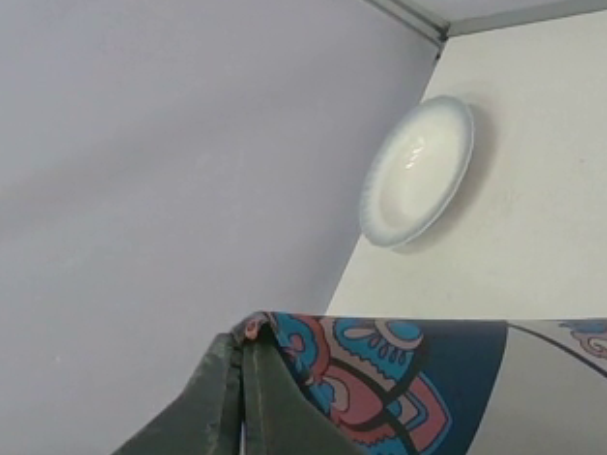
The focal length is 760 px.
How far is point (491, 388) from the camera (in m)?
0.160
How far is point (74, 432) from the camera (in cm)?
105.2
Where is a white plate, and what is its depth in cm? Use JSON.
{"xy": [422, 163], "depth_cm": 98.1}
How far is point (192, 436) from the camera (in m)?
0.089
